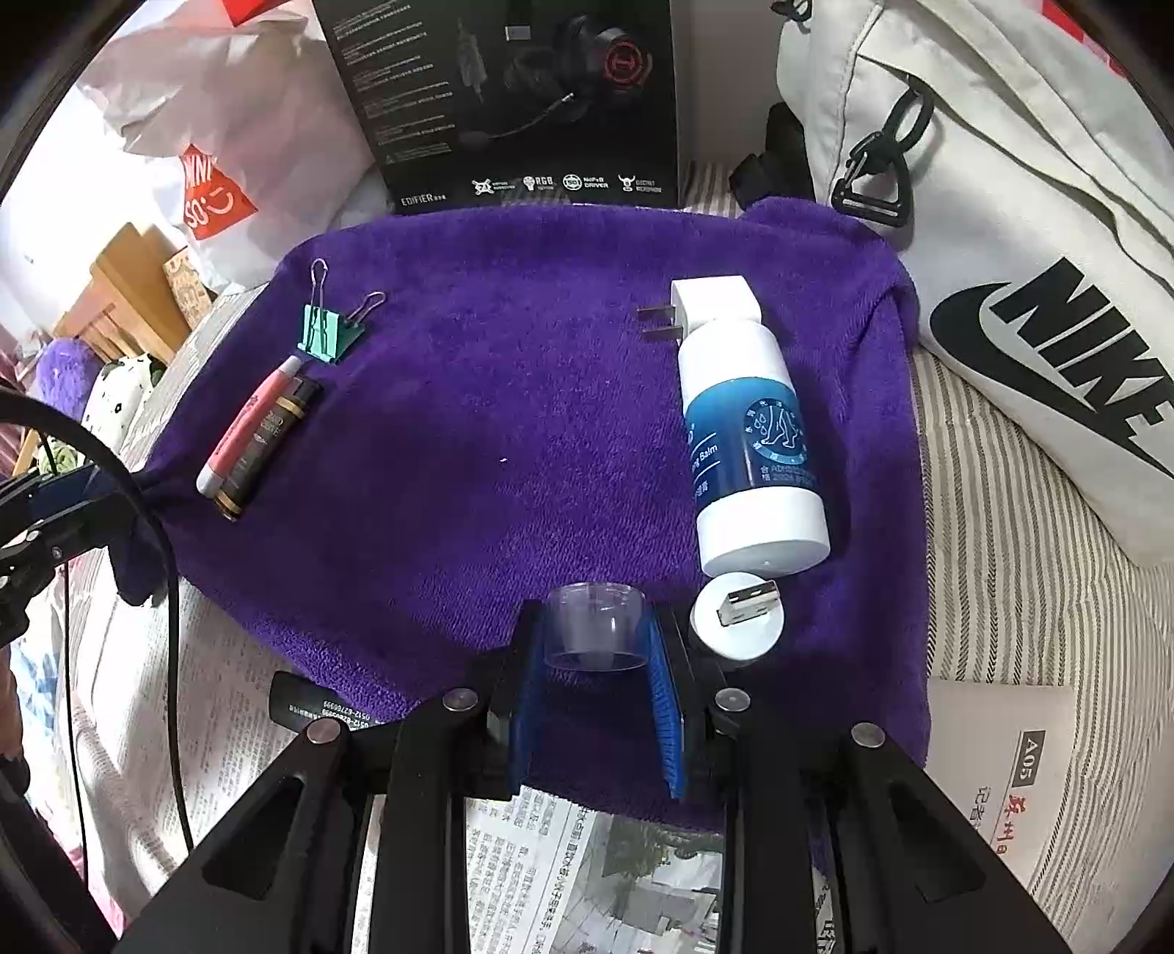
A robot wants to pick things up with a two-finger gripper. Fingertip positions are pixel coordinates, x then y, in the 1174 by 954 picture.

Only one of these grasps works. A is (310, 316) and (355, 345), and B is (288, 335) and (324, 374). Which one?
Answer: A

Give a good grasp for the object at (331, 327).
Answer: [[295, 329], [366, 337]]

